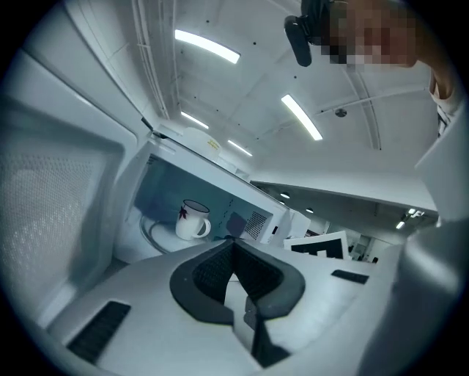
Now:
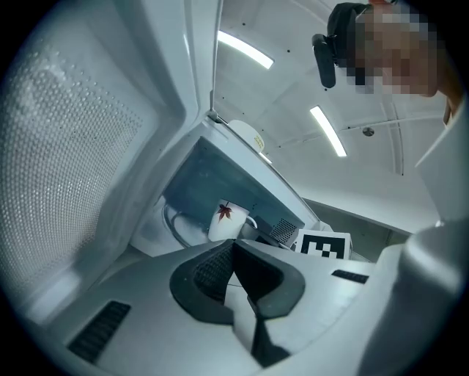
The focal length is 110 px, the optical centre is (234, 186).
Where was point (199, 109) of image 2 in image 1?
[137, 135]
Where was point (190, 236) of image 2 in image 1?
[168, 241]
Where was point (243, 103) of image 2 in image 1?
[216, 100]
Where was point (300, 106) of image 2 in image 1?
[272, 97]
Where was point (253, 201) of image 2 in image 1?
[229, 199]
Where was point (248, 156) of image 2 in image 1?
[197, 162]
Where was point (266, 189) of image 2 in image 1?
[222, 189]
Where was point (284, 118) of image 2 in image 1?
[258, 110]
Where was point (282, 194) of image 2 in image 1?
[239, 190]
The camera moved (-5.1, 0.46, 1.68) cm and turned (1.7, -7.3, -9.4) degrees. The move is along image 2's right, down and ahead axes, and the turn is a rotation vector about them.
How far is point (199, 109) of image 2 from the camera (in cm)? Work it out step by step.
In image 1: (137, 135)
Lens distortion: too large to triangulate
Depth by eye ≈ 9.1 cm
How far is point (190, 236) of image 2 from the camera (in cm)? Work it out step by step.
In image 1: (168, 241)
Lens distortion: too large to triangulate
Depth by eye ≈ 22.6 cm
